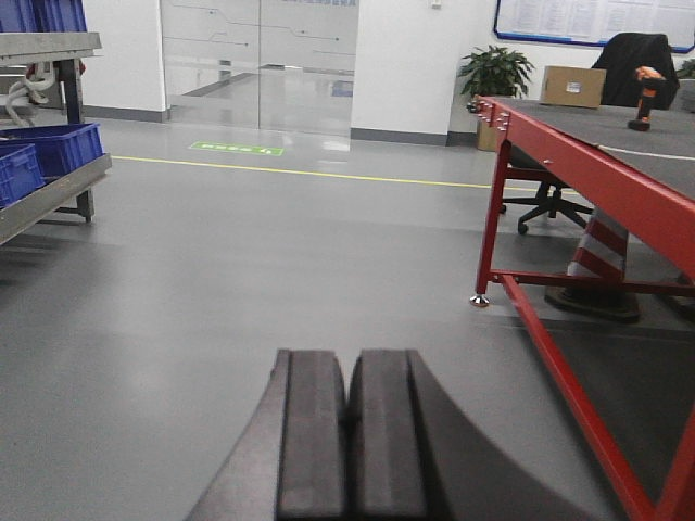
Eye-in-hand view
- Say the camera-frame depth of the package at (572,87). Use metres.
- It's about 2.172 metres away.
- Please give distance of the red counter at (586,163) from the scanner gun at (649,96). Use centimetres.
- approx 69.1 centimetres
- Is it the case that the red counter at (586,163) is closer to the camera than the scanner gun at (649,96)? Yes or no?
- Yes.
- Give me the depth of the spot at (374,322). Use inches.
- Depth: 77.3 inches.
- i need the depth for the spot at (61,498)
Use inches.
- About 46.7 inches.
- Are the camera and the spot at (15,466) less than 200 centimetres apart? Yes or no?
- Yes.
